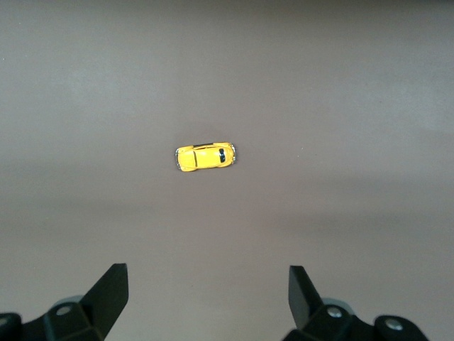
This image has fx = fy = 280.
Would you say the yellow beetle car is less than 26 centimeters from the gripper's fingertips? no
